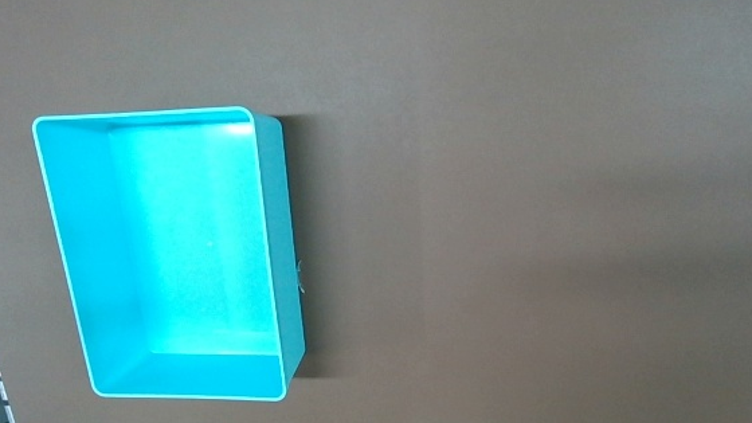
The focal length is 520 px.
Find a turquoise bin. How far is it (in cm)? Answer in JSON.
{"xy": [169, 207], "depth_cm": 64.8}
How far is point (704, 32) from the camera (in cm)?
53.6
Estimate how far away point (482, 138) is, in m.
0.587
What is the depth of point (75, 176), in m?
0.591
